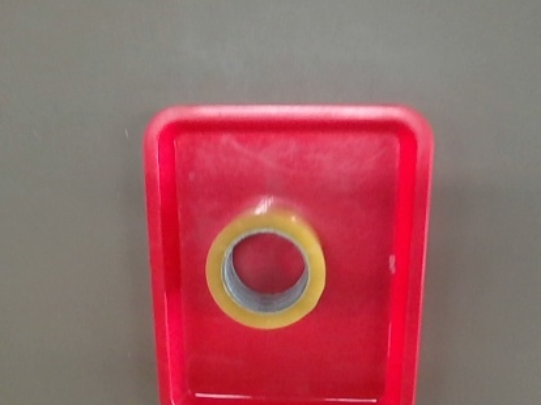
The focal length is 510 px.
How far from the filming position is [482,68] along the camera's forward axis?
0.472 metres

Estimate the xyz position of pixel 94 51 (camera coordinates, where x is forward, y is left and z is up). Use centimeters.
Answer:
(49.5, 16.8, 14.3)

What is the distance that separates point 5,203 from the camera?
0.526 m

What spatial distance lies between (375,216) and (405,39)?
16.5cm

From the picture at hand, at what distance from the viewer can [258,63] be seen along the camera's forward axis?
486 millimetres

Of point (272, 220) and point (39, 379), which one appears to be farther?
point (39, 379)

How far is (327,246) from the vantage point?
20.03 inches

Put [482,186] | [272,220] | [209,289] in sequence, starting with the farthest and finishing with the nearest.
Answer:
[209,289], [482,186], [272,220]

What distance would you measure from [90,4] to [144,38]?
0.058 meters

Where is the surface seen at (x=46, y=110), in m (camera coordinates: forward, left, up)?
(0.507, 0.221, 0.090)

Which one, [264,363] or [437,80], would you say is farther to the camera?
[264,363]

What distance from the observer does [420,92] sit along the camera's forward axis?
47.9 cm

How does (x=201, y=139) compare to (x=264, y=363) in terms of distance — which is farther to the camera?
(x=264, y=363)

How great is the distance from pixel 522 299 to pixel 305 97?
0.298m

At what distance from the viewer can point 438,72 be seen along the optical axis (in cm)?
47.5

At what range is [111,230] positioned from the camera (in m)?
0.523

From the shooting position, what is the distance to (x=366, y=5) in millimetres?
471

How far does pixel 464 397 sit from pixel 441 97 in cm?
31.4

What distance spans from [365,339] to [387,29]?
0.304 meters

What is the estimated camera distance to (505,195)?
0.488 meters

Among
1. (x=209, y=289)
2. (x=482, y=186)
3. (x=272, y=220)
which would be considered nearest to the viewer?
(x=272, y=220)

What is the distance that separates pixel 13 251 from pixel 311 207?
0.319m

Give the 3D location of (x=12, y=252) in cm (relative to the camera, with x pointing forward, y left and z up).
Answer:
(53.4, 27.5, -5.4)
